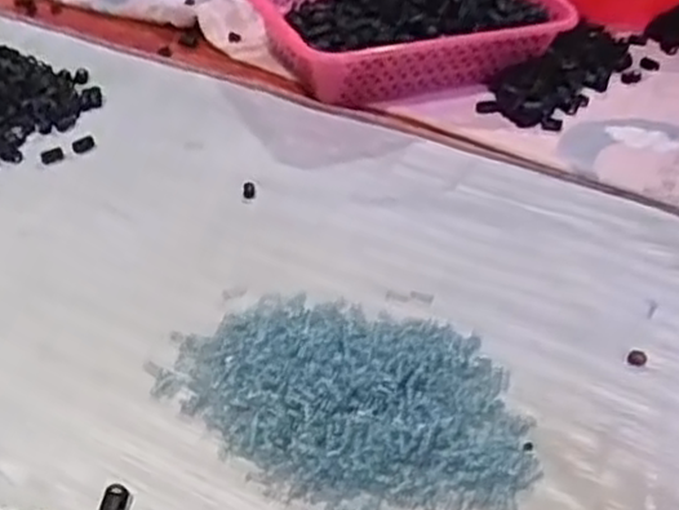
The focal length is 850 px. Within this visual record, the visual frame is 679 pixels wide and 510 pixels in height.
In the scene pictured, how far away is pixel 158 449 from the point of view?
51.3 centimetres

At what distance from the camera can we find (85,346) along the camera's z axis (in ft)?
1.889

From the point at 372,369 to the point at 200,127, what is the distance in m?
0.342

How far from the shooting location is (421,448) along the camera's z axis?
513 millimetres

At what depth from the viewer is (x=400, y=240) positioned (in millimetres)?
691

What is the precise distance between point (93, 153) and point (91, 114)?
0.066 metres

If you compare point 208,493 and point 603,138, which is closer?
point 208,493

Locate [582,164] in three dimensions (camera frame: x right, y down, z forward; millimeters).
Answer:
(227, -84, 811)

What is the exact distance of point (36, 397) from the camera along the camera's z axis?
0.537 m

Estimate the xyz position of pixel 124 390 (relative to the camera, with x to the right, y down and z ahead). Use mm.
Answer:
(-140, 88, 546)

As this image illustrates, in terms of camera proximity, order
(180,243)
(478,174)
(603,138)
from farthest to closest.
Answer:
1. (603,138)
2. (478,174)
3. (180,243)

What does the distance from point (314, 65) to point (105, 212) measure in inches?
9.74

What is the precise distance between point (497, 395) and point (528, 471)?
0.202ft

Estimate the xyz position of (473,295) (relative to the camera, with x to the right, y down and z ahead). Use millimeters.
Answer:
(100, 30, 646)

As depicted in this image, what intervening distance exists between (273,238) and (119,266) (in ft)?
0.406

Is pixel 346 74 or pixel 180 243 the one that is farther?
pixel 346 74

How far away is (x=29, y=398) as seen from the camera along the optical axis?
0.536 m

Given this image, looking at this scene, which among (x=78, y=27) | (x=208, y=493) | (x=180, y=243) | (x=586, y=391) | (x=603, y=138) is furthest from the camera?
(x=78, y=27)

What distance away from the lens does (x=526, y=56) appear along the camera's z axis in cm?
90.3

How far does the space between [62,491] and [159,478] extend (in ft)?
0.181

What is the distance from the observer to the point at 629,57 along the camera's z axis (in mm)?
997

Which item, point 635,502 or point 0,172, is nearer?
point 635,502

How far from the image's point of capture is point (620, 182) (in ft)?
2.577
